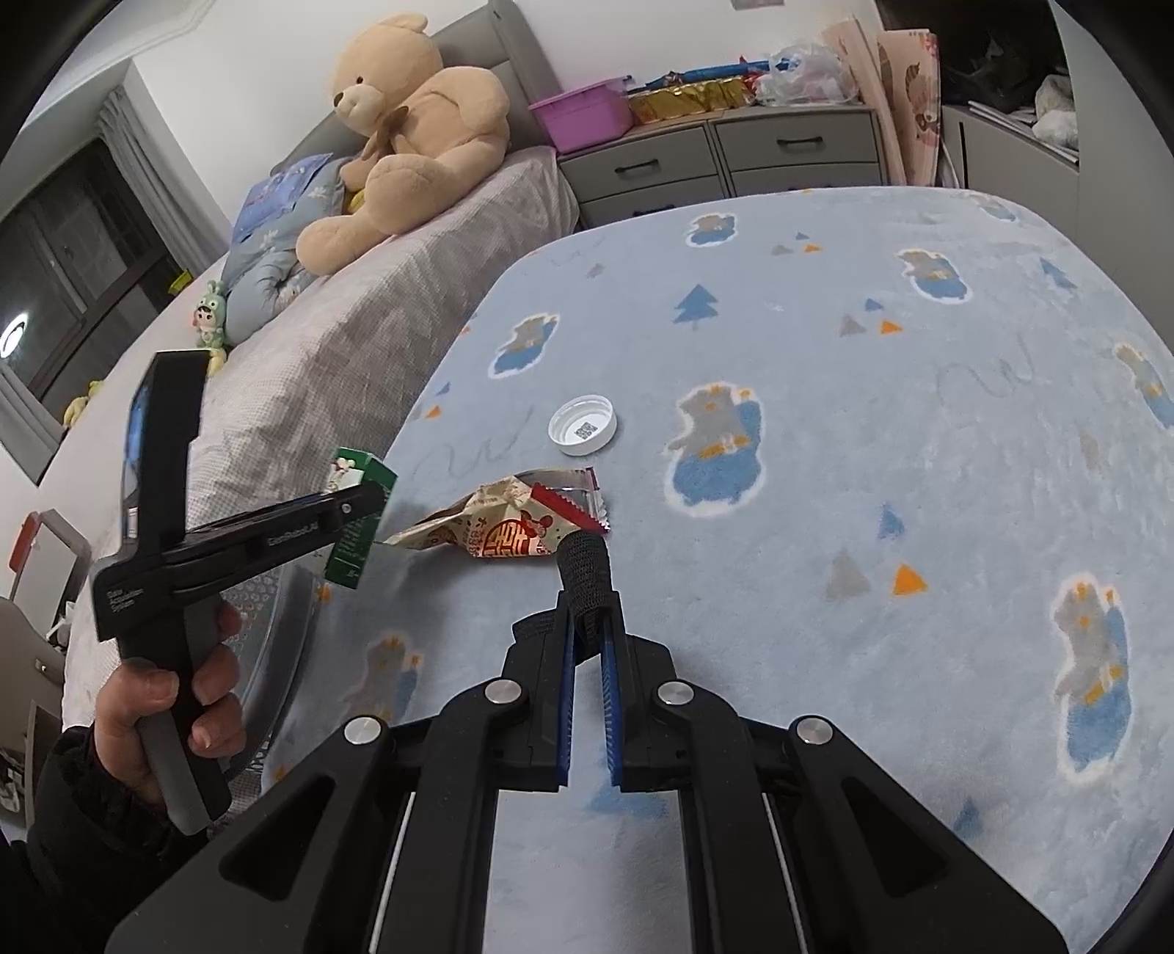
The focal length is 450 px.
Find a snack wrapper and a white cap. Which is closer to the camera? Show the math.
Snack wrapper: pixel (523, 514), depth ≈ 21.3 cm
White cap: pixel (580, 428), depth ≈ 26.9 cm
Comparison: 21.3 < 26.9
Closer to the camera: snack wrapper
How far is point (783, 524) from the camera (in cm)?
18.3
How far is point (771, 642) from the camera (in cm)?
15.6
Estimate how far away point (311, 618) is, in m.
0.263
